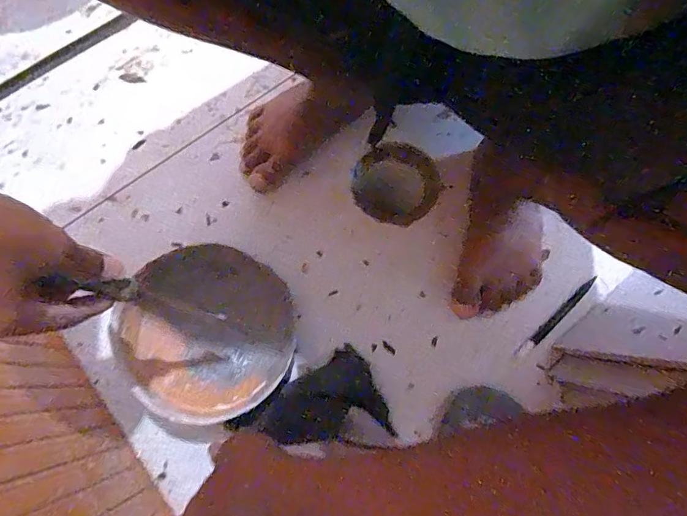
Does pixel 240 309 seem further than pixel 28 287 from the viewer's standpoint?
Yes

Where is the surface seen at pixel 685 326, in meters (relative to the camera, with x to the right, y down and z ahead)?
(0.299, 0.060, 0.389)

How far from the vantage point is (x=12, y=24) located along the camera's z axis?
64.5cm

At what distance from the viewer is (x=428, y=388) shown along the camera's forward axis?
1.727 feet

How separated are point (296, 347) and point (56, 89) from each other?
501 mm

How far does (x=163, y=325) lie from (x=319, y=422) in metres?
0.213

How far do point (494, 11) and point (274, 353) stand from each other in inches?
15.93

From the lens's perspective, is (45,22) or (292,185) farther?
(45,22)

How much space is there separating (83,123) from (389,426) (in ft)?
1.868

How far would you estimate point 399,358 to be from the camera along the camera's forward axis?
53.6cm

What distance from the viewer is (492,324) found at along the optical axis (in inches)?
21.36

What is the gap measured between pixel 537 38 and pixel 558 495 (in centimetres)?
43.4

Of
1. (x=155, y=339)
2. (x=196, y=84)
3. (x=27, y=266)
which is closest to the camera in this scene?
(x=27, y=266)

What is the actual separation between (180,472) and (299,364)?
17.2cm

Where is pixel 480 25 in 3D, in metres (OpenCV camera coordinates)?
(0.083, -0.140, 0.268)

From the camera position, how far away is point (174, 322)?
522 mm

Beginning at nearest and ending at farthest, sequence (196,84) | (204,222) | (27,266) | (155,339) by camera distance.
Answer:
(27,266) → (155,339) → (204,222) → (196,84)

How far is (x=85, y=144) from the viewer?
1.996ft

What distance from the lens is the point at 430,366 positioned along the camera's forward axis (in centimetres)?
53.3

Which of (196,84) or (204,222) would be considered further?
(196,84)

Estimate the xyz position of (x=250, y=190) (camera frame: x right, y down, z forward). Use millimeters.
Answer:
(-121, -87, 581)

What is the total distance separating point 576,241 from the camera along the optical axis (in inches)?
22.62

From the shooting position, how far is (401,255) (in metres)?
0.567
